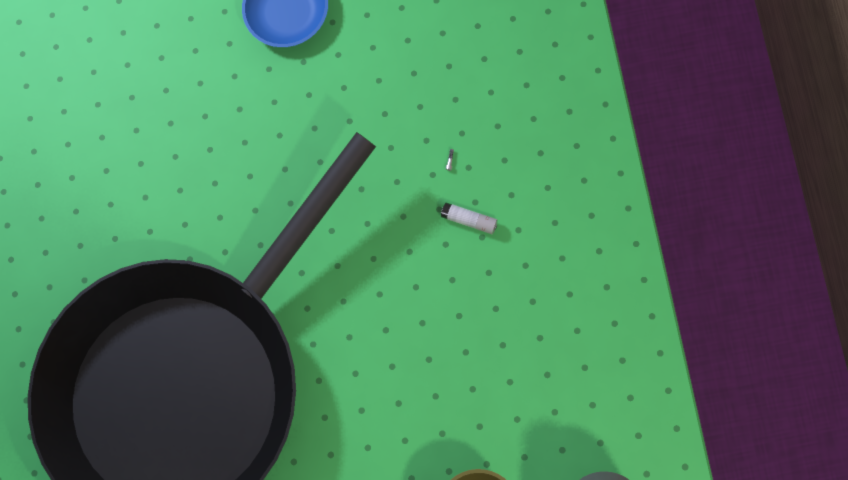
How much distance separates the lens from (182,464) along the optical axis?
1309 mm

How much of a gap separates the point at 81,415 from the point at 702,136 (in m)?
1.013

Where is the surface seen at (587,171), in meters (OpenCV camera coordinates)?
(0.148, -0.062, 1.337)

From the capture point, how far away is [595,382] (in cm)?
129.2

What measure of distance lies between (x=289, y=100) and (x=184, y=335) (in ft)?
0.789

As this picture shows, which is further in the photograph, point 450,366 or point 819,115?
point 819,115

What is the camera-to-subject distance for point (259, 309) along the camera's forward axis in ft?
4.268

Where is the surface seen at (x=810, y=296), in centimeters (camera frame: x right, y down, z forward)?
(51.0, 7.5, 194.3)

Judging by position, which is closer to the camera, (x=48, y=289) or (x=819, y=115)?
(x=48, y=289)

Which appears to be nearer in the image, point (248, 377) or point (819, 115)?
point (248, 377)

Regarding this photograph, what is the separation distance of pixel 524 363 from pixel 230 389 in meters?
0.264

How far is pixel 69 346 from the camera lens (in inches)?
52.21

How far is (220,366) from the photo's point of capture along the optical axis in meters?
1.326

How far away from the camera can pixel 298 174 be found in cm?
136.5

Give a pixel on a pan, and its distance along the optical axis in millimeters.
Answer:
(175, 365), 1331 millimeters

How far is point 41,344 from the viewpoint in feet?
4.285

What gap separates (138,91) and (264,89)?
0.400 feet

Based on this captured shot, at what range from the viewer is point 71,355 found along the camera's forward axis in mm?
1330
